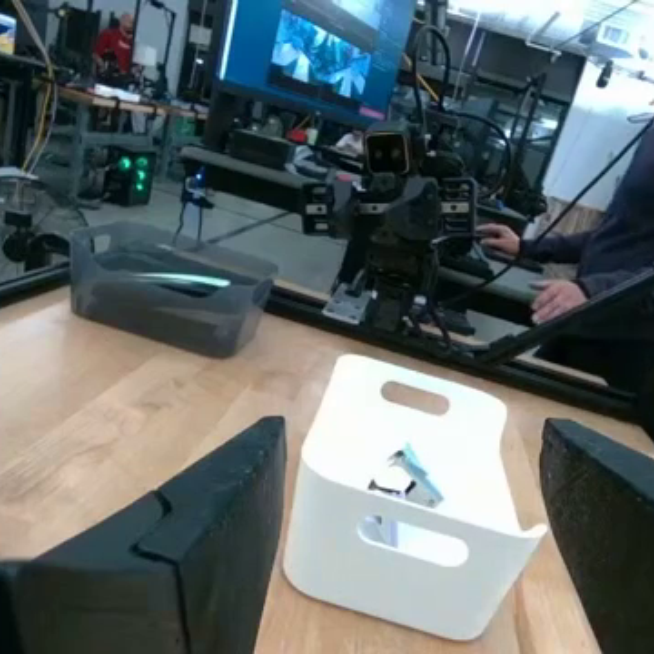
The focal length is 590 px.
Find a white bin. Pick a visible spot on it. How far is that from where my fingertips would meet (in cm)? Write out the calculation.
Where the fingertips would meet: at (409, 436), depth ≈ 11.0 cm
White bin: at (433, 584), depth ≈ 31.6 cm
Ahead = object depth - fingertip depth = 31.6 - 11.0 = 20.6 cm
Right of the fingertips ≈ 3.2 cm
Down from the fingertips ≈ 11.6 cm
Total distance = √(ahead² + right² + down²) = √(20.6² + 3.2² + 11.6²) = 23.9 cm
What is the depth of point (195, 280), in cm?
60.2
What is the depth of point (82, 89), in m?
4.069
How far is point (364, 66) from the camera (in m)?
1.383
